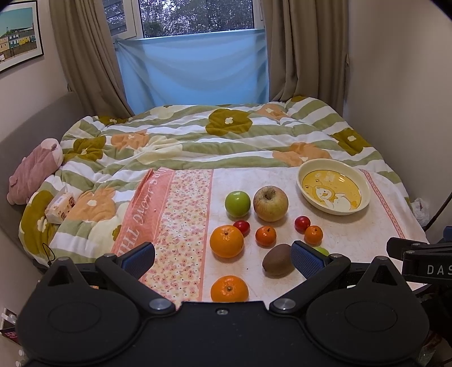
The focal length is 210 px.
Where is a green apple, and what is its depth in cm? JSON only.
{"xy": [237, 203], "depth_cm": 43.1}
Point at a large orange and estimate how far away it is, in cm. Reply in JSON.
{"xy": [226, 238], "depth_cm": 36.4}
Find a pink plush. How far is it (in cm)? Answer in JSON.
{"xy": [44, 159], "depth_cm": 76.0}
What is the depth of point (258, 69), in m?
1.426
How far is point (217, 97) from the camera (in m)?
1.558
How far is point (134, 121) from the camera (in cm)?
135.9
